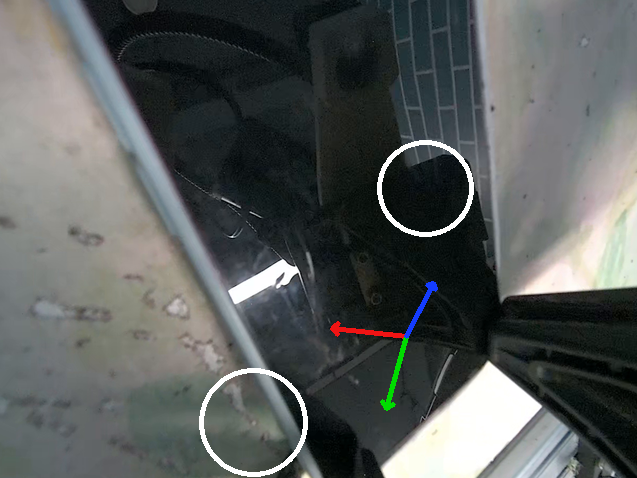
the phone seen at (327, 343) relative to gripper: Right 0.1 inches, up 1.2 inches, forward 0.4 inches
